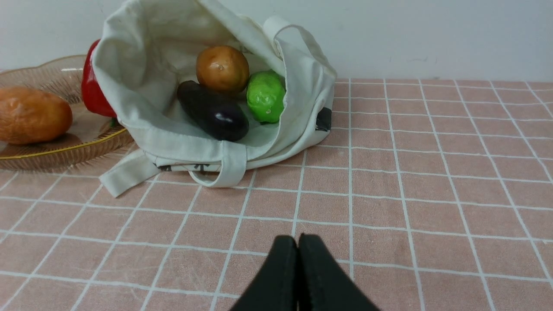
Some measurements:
Along the camera's viewing axis, point column 93, row 120 is 462 millimeters out.
Along the camera's viewing axis, point column 63, row 14 is 537 millimeters out.
Along the camera's viewing axis, point column 34, row 253 is 297 millimeters out.
